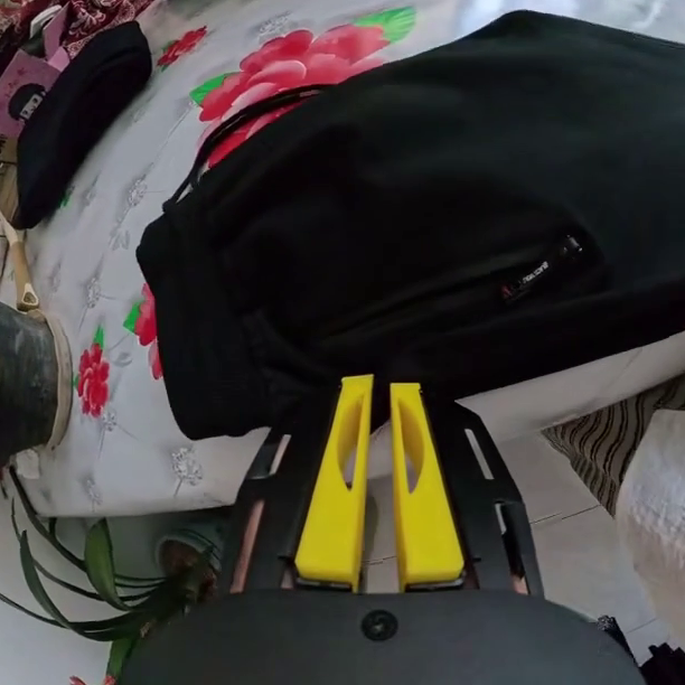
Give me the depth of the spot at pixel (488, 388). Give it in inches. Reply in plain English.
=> 5.7 inches.
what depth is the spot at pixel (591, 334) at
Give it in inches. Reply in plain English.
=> 4.8 inches, roughly.
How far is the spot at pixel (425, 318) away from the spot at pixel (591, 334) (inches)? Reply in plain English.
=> Roughly 3.3 inches.
